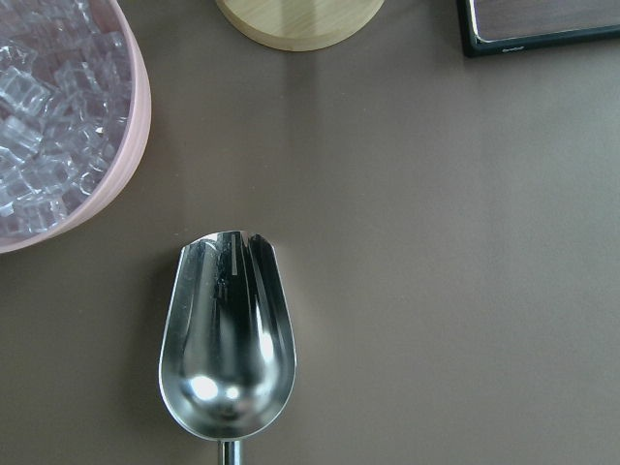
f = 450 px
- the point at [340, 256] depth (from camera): 13.7 in
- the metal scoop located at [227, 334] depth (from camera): 12.9 in
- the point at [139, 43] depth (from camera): 14.1 in
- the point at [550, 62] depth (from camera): 13.5 in
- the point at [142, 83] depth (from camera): 11.0 in
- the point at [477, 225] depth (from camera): 13.6 in
